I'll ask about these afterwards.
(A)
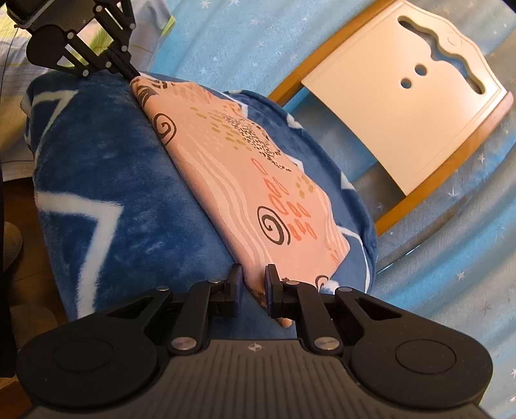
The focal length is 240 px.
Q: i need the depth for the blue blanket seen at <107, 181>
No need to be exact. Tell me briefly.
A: 14 cm.
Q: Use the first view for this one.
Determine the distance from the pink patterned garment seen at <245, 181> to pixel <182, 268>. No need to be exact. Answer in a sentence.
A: The distance is about 10 cm.
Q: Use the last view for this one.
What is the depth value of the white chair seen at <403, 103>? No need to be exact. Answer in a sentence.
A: It's about 38 cm away.
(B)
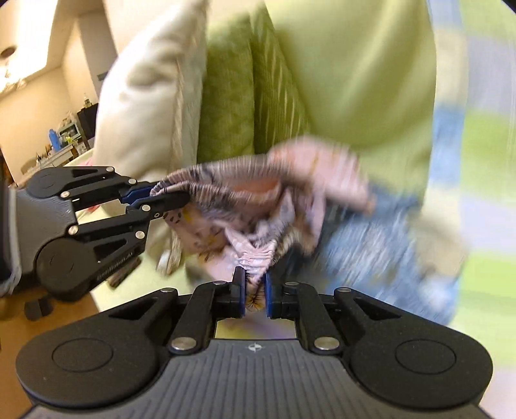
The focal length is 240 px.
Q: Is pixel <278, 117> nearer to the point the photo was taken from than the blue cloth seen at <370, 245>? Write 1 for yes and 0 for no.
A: 0
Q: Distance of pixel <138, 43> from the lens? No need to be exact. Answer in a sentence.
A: I'd say 29 cm.
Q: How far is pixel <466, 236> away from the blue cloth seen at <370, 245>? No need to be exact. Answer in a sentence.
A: I'd say 19 cm.
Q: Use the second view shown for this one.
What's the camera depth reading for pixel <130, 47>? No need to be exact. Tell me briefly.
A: Depth: 30 cm.
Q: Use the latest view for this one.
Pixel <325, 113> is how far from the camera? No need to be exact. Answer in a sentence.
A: Pixel <325, 113> sits about 51 cm away.
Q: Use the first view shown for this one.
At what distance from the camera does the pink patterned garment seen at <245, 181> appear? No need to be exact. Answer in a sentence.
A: The pink patterned garment seen at <245, 181> sits about 21 cm away.
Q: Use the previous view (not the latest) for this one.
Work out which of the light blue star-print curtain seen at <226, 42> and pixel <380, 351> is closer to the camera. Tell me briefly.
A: Going with pixel <380, 351>.
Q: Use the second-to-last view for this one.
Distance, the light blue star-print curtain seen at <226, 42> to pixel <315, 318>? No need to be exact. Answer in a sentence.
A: I'd say 61 cm.
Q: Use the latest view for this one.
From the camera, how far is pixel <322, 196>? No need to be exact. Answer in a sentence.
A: It's 22 cm away.
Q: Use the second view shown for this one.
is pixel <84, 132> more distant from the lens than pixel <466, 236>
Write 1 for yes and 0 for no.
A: 1
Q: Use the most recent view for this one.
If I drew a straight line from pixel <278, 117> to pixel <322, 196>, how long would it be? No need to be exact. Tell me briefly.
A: Straight line: 34 cm.
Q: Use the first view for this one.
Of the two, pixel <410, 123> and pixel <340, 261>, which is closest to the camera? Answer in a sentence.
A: Pixel <340, 261> is in front.
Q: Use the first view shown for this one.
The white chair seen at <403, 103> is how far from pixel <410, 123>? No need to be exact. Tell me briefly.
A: Best guess: 4 cm.
